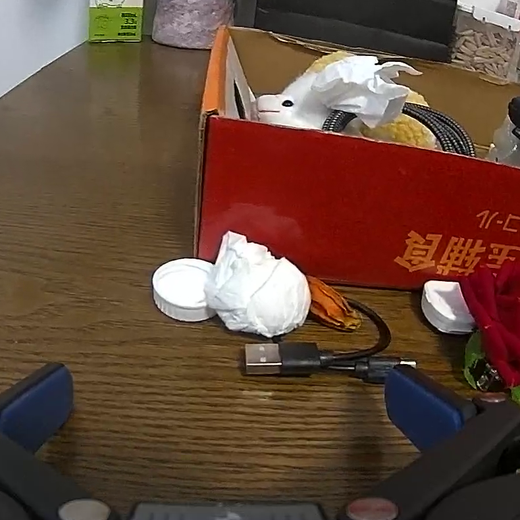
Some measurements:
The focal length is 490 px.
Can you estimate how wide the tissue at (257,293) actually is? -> 4.0 centimetres
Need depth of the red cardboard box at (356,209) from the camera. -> 19.3 centimetres
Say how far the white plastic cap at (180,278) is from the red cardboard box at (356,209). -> 7.5 centimetres
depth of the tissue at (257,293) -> 17.8 centimetres
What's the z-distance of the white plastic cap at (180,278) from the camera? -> 19.5 centimetres
